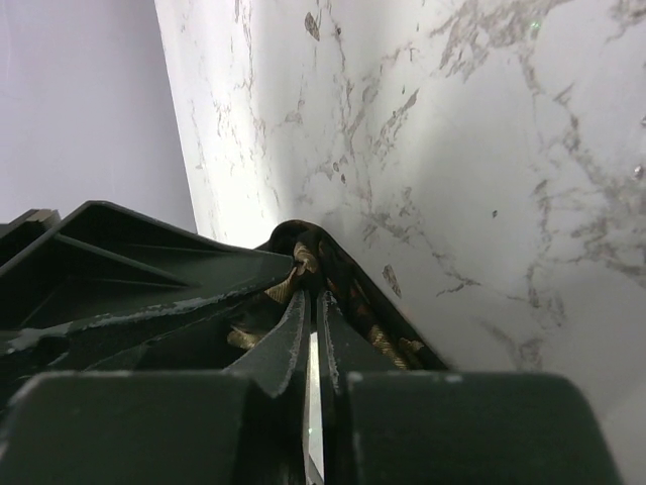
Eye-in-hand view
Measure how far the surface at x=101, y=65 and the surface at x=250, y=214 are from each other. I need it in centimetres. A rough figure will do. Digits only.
27
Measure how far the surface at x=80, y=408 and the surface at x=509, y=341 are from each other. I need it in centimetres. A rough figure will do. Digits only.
9
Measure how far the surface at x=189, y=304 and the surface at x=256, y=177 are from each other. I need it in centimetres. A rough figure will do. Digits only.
11
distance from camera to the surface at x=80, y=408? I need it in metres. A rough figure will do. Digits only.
0.03
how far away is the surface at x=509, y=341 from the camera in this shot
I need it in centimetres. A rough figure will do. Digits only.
9
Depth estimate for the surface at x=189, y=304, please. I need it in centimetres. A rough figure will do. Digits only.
13
